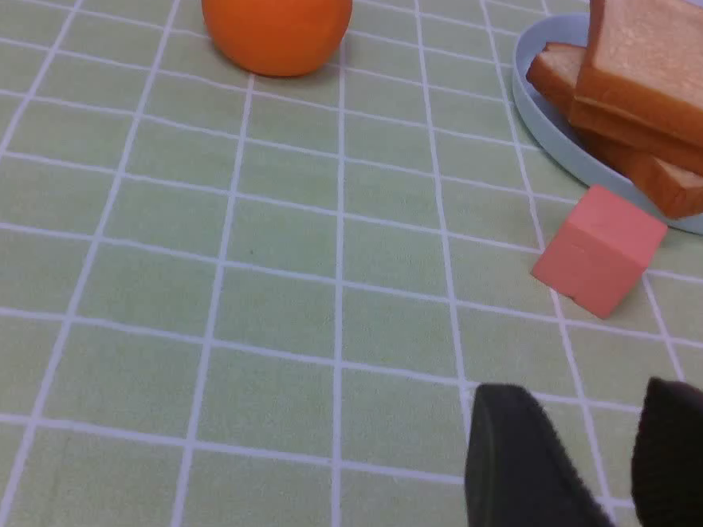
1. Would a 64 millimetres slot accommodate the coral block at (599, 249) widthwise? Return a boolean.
True
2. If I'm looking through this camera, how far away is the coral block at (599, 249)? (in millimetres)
About 289 millimetres.
